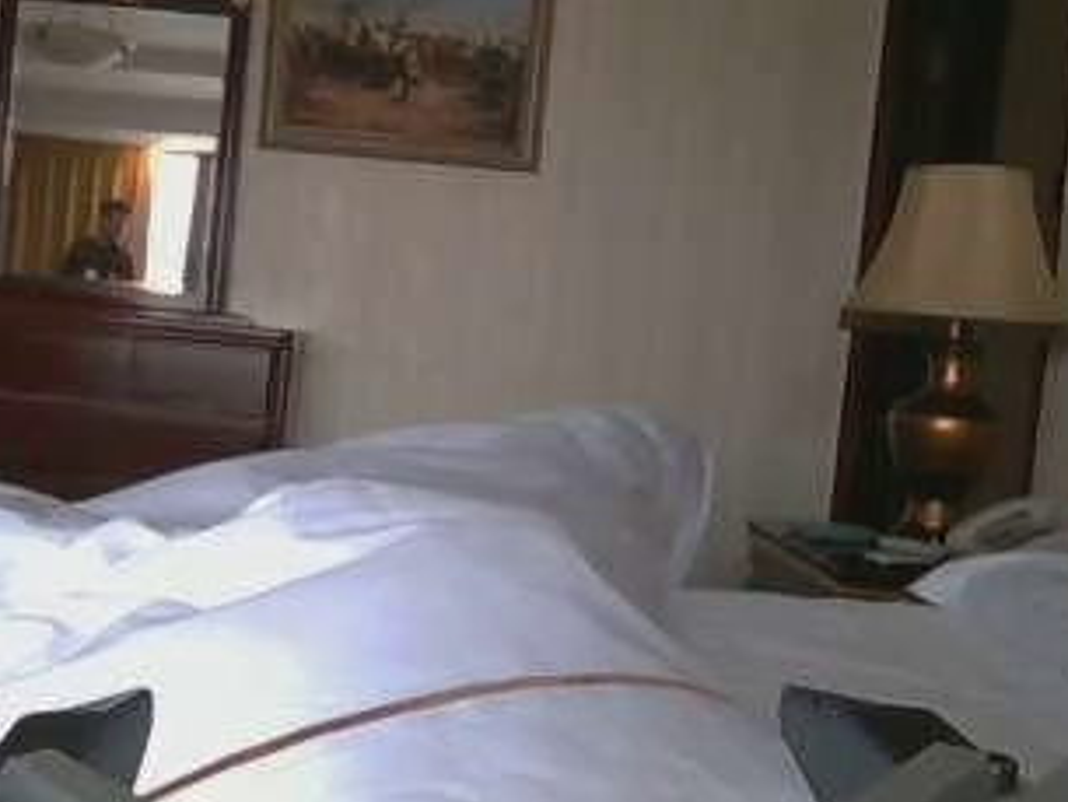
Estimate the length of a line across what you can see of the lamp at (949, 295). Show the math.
Actual size ≈ 53.8 cm
Endpoints: (918, 171), (990, 456)
Size in the image = √((990 - 918)² + (456 - 171)²) = 294 px
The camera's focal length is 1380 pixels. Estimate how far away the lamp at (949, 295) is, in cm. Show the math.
Distance = focal length × actual size / size in the image = 1380 × 53.8 / 294 = 252.5 cm
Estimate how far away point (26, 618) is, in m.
0.468
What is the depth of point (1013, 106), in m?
2.833
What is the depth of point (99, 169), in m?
3.698
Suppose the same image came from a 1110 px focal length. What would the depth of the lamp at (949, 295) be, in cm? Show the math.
Distance = focal length × actual size / size in the image = 1110 × 53.8 / 294 = 203.1 cm
